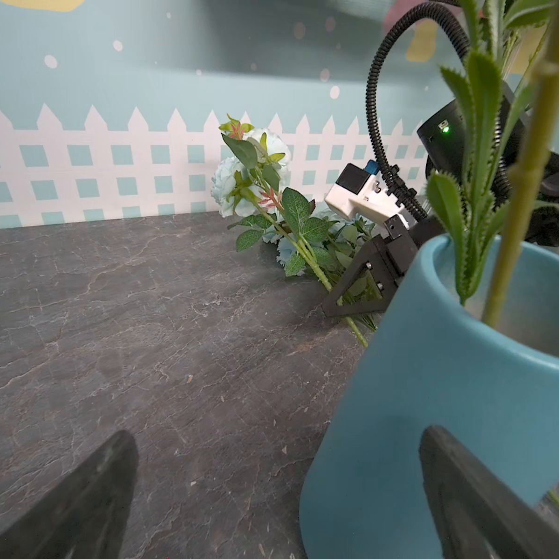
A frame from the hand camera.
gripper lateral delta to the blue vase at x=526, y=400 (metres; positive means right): +0.07
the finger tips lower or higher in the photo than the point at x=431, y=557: higher
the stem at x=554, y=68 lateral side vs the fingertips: right
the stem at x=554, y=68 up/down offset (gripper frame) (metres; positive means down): -0.09
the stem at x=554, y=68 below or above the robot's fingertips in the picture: above
